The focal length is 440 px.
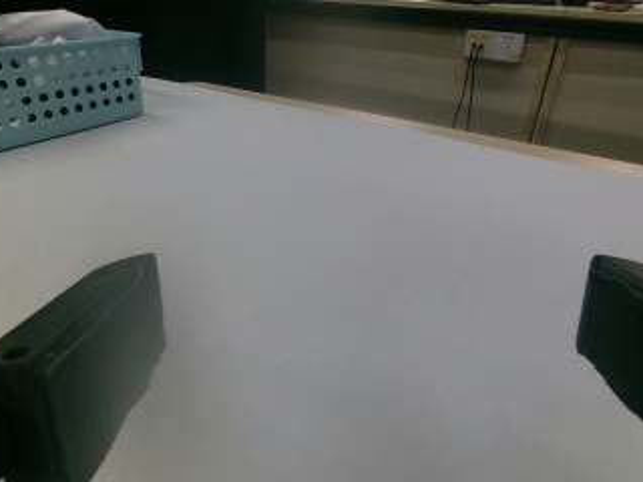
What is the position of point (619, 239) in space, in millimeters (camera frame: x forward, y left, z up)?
(270, -188, 1)

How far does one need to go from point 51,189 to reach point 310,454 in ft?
0.940

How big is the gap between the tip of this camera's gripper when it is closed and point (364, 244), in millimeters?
154

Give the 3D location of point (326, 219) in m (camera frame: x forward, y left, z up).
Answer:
(0.290, -0.003, 0.014)

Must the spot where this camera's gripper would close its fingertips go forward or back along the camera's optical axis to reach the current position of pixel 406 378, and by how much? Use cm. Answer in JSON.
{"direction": "forward", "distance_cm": 6.7}

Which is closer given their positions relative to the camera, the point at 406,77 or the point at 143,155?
the point at 143,155

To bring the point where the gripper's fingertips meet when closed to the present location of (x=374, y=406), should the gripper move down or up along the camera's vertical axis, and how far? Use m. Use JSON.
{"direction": "down", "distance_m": 0.057}

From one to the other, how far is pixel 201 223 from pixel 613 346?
0.244 meters

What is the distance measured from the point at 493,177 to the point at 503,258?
12.0 cm

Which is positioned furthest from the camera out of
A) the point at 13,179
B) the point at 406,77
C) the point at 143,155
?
the point at 406,77

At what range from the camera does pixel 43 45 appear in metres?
0.381

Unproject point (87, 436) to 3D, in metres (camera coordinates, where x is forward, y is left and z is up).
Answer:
(0.064, 0.034, -0.028)

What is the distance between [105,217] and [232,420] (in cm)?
18.7

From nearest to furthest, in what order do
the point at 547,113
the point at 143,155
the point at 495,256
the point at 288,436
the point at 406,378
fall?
the point at 288,436
the point at 406,378
the point at 495,256
the point at 143,155
the point at 547,113

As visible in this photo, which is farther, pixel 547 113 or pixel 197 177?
pixel 547 113

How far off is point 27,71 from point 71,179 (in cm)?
12.2

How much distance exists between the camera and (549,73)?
127.9cm

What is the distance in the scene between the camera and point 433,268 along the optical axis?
24.4cm

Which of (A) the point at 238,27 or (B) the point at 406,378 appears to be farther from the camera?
(A) the point at 238,27

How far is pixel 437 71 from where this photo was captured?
4.722 ft

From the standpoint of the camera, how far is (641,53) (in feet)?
3.787

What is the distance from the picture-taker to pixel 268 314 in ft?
0.695

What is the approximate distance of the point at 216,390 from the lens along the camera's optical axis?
174 millimetres

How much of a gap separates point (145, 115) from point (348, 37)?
124.2 cm

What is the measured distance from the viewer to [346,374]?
0.594 feet

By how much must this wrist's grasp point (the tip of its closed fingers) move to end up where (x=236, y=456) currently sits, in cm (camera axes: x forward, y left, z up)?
(3.8, 4.1, -6.8)

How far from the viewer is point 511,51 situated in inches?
50.93
